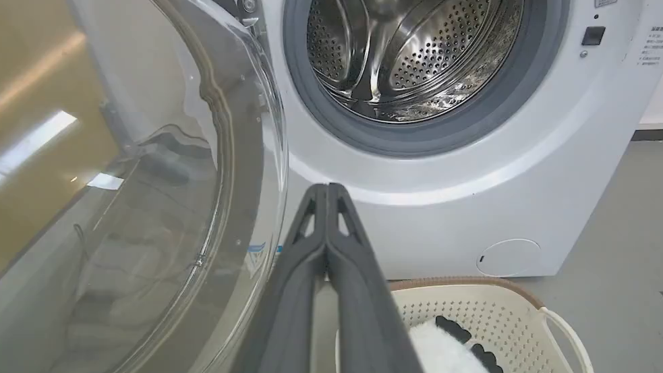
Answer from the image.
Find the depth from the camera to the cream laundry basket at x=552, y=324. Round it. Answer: 0.47 metres
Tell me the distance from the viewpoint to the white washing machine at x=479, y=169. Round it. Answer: 0.50 metres
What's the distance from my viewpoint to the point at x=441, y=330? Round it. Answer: 0.48 metres
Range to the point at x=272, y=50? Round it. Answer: 0.40 metres
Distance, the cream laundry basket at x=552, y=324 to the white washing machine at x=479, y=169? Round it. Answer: 0.24 metres
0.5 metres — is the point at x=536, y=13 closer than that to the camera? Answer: yes
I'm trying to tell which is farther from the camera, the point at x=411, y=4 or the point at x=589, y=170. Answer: the point at x=411, y=4
